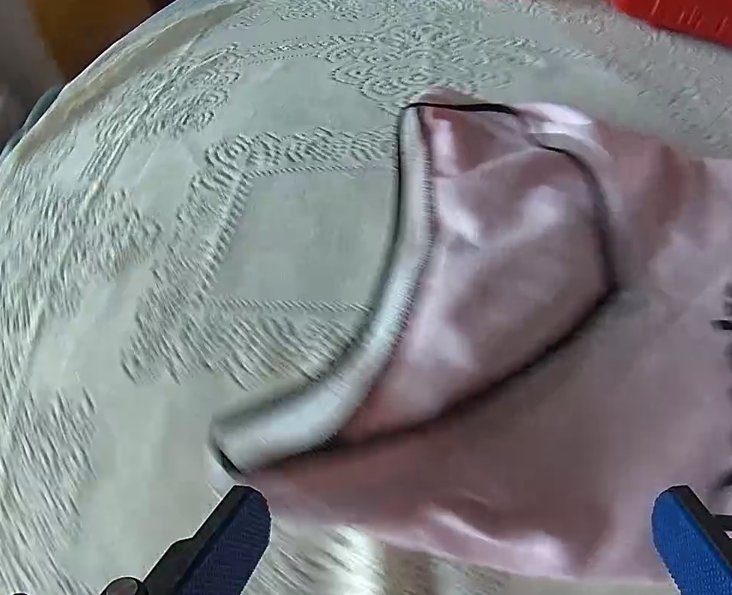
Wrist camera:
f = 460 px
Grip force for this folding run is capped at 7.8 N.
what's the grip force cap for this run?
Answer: 7.8 N
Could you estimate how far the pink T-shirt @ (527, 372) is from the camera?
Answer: Close to 19.9 centimetres.
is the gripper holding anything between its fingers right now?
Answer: No, the fingers are wide open and nothing is gripped between them.
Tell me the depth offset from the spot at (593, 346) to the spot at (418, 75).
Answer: It's 13.6 centimetres farther away.
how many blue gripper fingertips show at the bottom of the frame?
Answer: Two blue fingertips are visible.
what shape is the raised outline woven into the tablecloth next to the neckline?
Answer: It's roughly a four-sided frame, like a rectangle seen at an angle.
